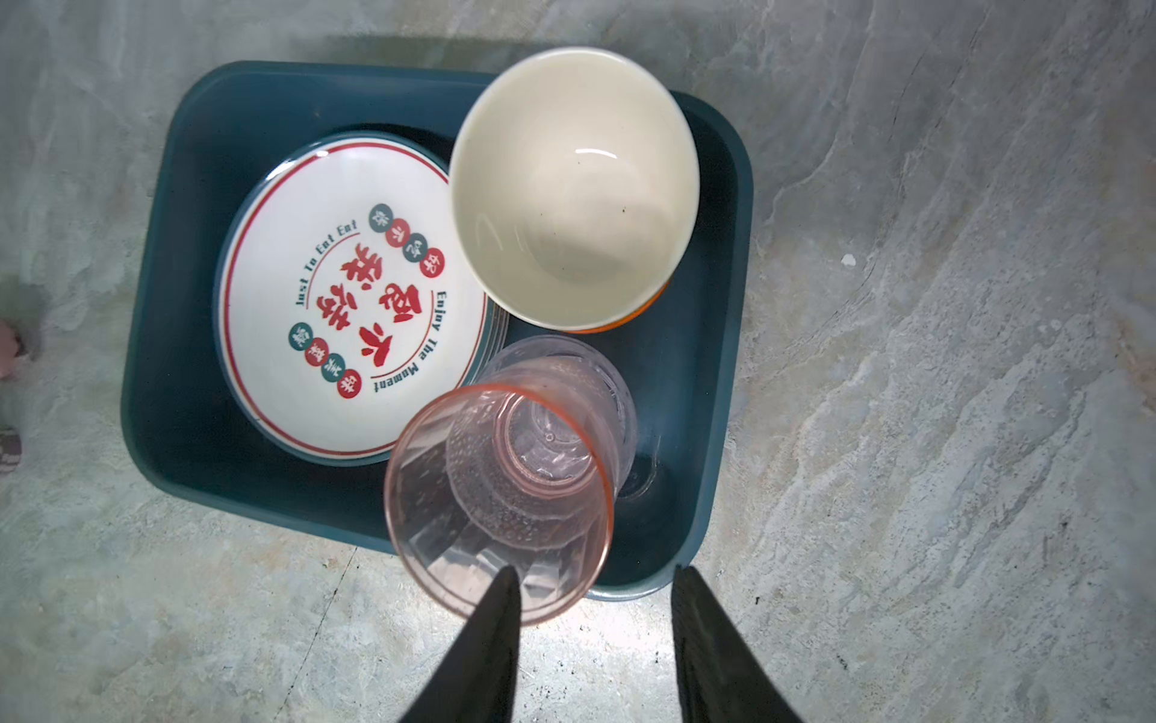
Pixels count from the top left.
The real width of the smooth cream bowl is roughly 11.2 centimeters.
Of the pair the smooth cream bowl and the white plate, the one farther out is the white plate.
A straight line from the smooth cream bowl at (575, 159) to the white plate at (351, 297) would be 17.7 centimeters long.
